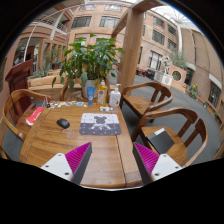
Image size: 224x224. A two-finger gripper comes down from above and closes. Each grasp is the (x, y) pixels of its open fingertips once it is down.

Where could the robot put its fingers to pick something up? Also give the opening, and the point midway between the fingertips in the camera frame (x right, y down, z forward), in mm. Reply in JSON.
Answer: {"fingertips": [[63, 128], [69, 122]], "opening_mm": 70, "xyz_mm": [-286, 85, 489]}

